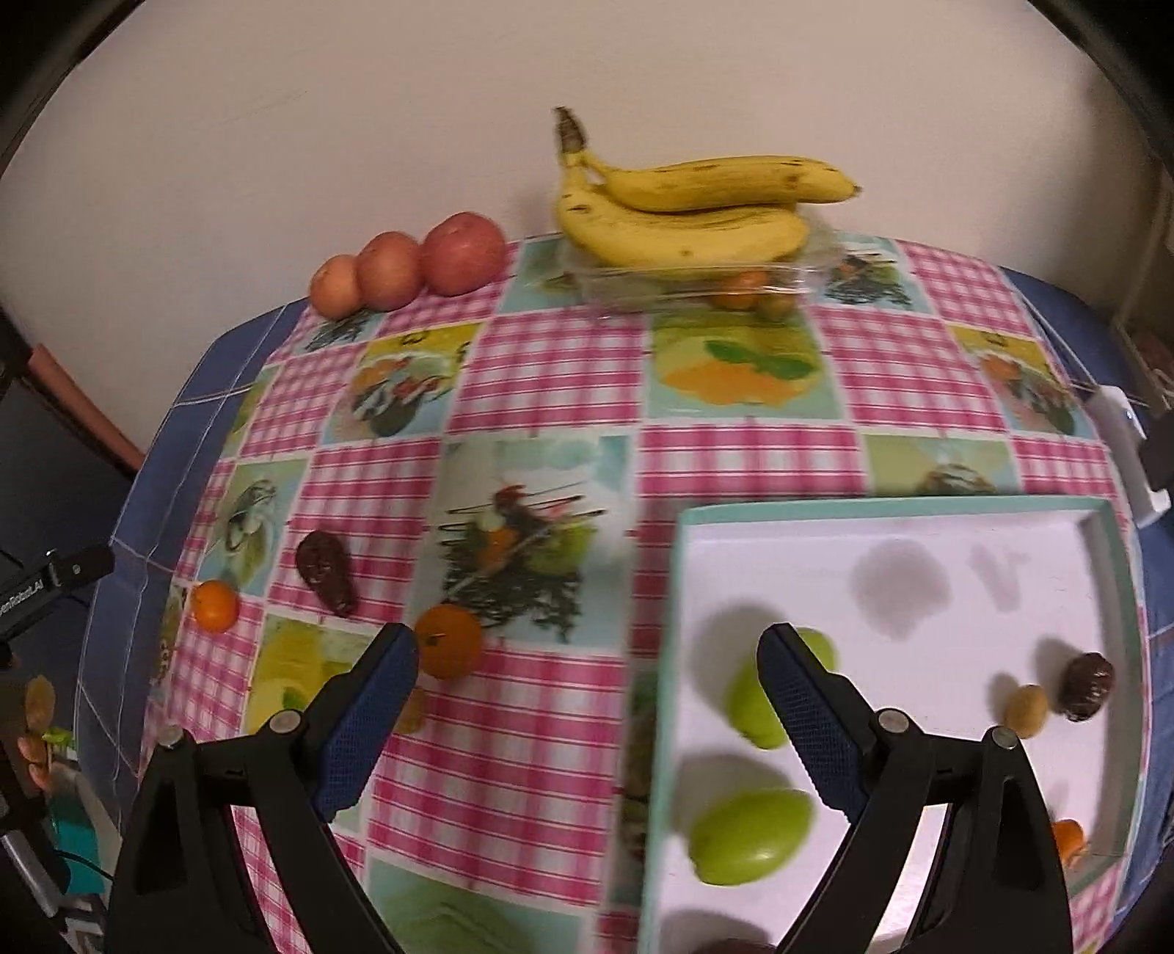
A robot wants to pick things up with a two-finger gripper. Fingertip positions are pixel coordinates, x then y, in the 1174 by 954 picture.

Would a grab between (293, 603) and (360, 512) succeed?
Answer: Yes

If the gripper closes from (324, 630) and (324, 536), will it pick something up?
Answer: Yes

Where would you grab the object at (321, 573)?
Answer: [[302, 597], [363, 561]]

